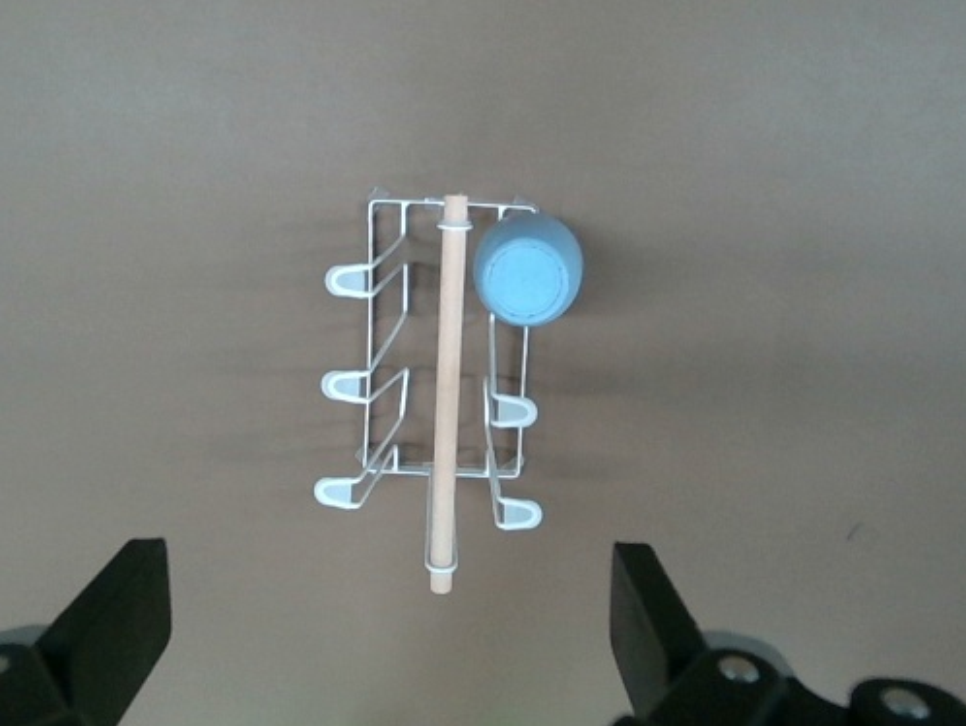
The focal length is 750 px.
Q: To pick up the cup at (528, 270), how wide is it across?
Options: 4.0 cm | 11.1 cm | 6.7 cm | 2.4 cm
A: 6.7 cm
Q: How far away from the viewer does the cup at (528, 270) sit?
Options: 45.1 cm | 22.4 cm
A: 45.1 cm
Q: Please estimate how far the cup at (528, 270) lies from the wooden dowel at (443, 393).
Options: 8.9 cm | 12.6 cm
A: 8.9 cm
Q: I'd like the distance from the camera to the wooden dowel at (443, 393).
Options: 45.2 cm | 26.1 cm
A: 45.2 cm
